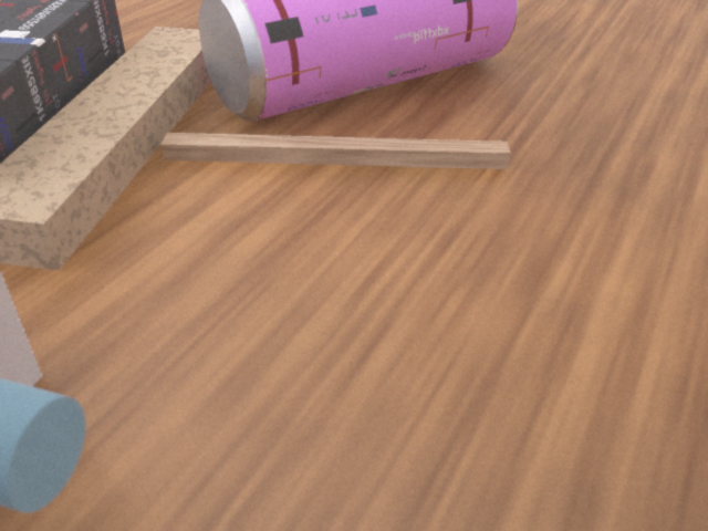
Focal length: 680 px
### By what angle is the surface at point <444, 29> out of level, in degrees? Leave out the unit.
85

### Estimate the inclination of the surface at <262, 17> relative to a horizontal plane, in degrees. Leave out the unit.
45

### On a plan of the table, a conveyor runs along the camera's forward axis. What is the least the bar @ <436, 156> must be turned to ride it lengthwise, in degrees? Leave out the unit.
89

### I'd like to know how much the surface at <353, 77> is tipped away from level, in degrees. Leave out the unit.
68

